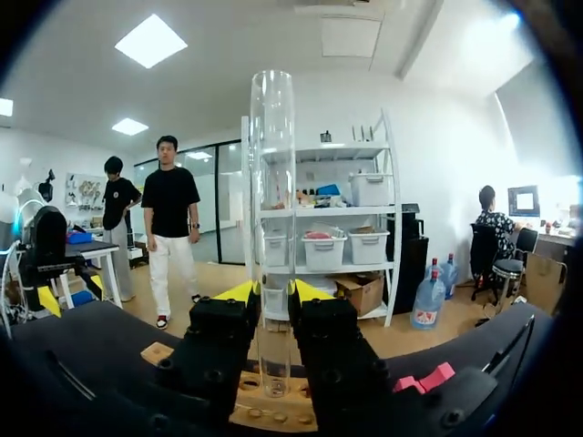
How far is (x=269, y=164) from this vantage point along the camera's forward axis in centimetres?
9.9

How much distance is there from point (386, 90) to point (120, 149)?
570.9cm

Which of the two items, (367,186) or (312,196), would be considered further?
(312,196)

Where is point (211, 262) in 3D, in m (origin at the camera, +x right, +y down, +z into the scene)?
(-1.317, 0.994, 3.508)

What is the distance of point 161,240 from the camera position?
148.3cm

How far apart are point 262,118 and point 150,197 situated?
5.737 ft

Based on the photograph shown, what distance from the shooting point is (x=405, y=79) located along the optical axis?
1499mm

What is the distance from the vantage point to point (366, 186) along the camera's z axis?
1249mm

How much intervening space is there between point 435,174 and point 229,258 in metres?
3.51

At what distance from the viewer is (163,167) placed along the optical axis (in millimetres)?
1458

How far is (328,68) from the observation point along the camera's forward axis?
1.69 metres

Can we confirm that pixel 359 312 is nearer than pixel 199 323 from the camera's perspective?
No

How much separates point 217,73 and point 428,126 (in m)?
2.51

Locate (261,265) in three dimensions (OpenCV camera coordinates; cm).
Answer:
(-0.9, 2.9, 10.1)

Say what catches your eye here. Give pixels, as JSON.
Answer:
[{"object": "clear test tube", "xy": [272, 182]}]

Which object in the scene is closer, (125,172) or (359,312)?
(359,312)

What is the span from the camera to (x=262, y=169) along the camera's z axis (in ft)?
0.33

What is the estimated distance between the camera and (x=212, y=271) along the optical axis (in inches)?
116.68
